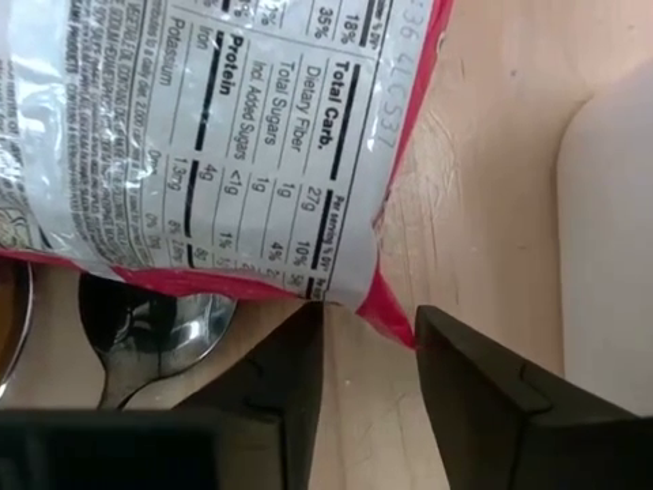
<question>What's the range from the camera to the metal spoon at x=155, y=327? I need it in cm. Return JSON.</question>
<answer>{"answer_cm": 11.0}</answer>
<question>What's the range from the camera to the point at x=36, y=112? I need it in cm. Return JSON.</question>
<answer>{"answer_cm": 7.1}</answer>
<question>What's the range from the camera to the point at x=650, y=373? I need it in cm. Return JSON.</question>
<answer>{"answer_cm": 8.2}</answer>
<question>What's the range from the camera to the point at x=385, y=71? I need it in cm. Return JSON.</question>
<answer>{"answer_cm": 7.1}</answer>
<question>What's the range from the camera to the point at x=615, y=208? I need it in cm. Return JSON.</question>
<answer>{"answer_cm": 9.1}</answer>
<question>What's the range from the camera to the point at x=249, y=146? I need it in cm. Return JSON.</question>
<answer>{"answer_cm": 7.0}</answer>
